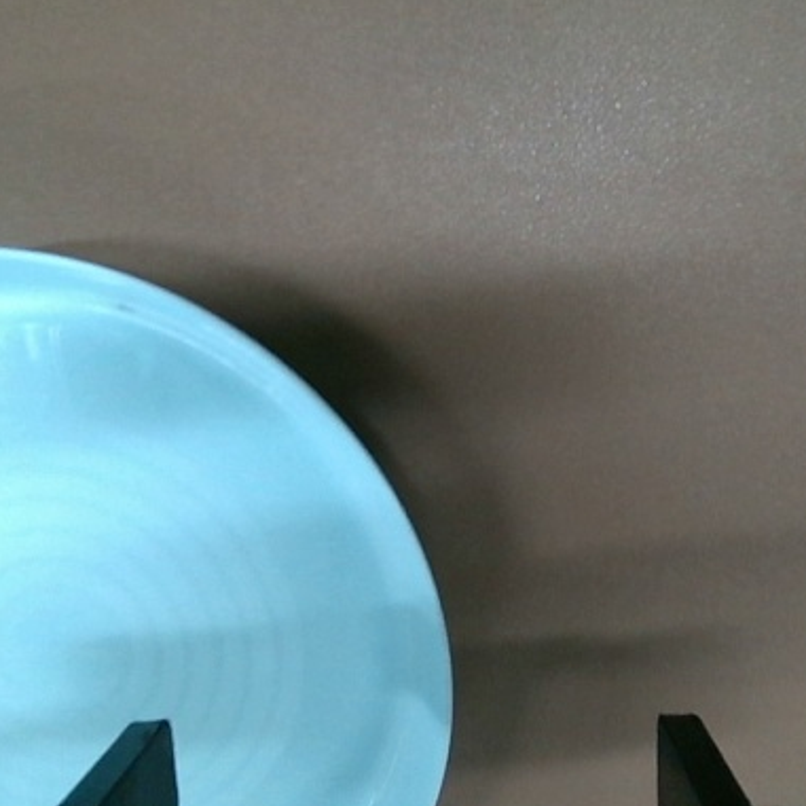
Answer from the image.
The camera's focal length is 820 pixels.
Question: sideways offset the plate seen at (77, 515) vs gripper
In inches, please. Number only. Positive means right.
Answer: -3.1

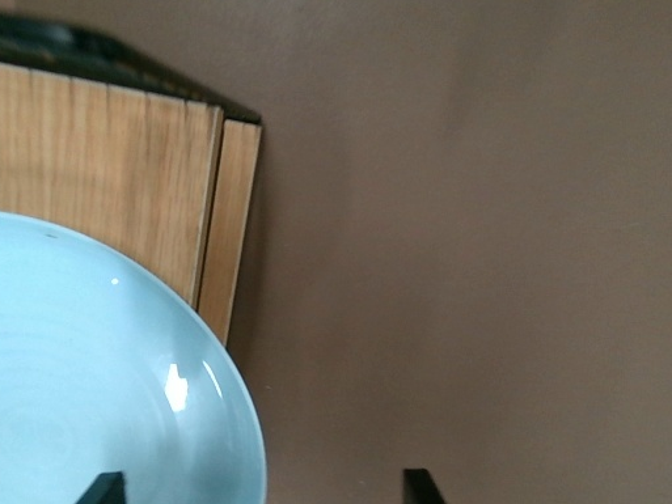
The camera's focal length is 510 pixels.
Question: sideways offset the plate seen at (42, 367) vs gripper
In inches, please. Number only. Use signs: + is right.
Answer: -2.9

